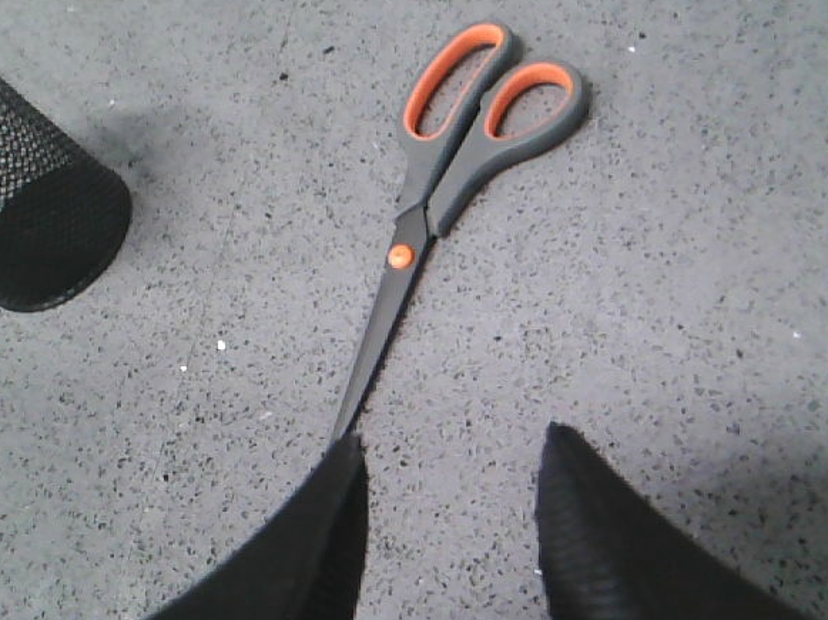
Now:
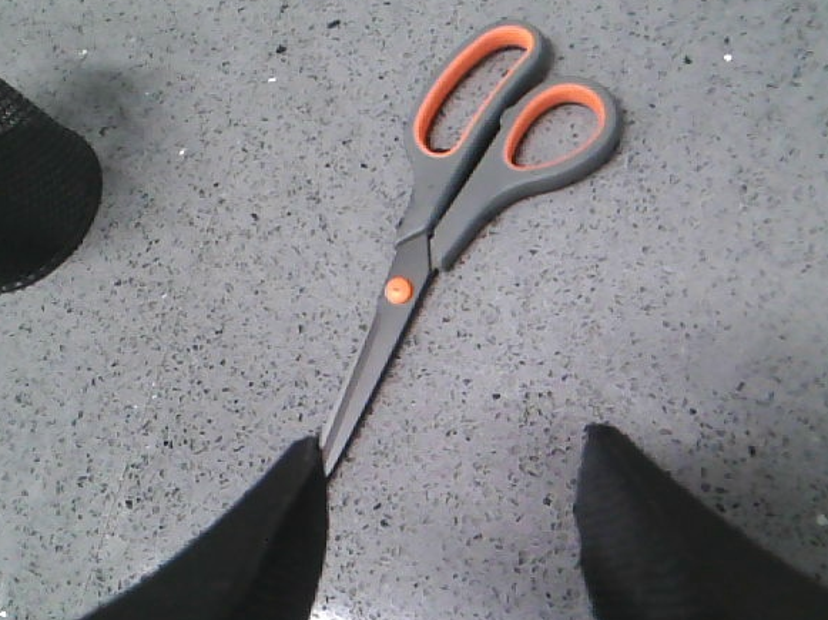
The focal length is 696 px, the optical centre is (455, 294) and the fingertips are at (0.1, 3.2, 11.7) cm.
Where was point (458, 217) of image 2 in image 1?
[449, 187]
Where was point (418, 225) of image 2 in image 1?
[414, 199]
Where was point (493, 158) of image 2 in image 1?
[476, 134]
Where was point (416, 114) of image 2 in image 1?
[405, 109]
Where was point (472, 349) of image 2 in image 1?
[472, 301]
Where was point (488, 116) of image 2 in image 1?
[468, 100]
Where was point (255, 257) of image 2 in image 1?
[271, 249]
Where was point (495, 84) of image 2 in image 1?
[472, 76]
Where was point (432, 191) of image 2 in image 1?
[424, 168]
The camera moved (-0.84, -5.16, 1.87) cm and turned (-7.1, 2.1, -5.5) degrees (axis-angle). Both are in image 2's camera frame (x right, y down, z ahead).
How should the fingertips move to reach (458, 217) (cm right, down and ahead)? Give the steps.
Same point in image 1: (449, 187)
Lens distortion: small
Without the rotation = (449, 187) rotated by (7.1, -2.1, 5.5) degrees = (438, 95)
Shift in y = 95 - 217 = -122 px
Pixels from centre = 95 - 294 = -199 px
Depth = (focal length × move down - pixels from centre × move ahead) / shift = (696 × (-5.16) - (-199) × 1.87) / (-122) = (-3591.36 - (-372.13)) / (-122) = -3219.23 / (-122) = 26.4 cm
Right of the camera = (x - centre x) × depth / focal length = (458 - 455) × 26.4 / 696 = 0.1 cm
Down from the camera = (y - centre y) × depth / focal length = (217 - 294) × 26.4 / 696 = -2.9 cm
From the fingertips = (right, down, depth) - fingertips = (0.1, -2.9, 26.4) - (0.1, 3.2, 11.7) = (0.0, -6.1, 14.7) cm
Between the fingers? no
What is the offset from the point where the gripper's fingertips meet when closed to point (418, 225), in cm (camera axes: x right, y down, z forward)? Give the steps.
Same point in image 1: (414, 199)
Lens distortion: small
Without the rotation = (414, 199) rotated by (7.1, -2.1, 5.5) degrees = (401, 104)
Shift in y = 104 - 225 = -121 px
Pixels from centre = 104 - 294 = -190 px
Depth = (focal length × move down - pixels from centre × move ahead) / shift = (696 × (-5.16) - (-190) × 1.87) / (-121) = (-3591.36 - (-355.3)) / (-121) = -3236.06 / (-121) = 26.7 cm
Right of the camera = (x - centre x) × depth / focal length = (418 - 455) × 26.7 / 696 = -1.4 cm
Down from the camera = (y - centre y) × depth / focal length = (225 - 294) × 26.7 / 696 = -2.6 cm
From the fingertips = (right, down, depth) - fingertips = (-1.4, -2.6, 26.7) - (0.1, 3.2, 11.7) = (-1.5, -5.8, 15.0) cm
Between the fingers? no
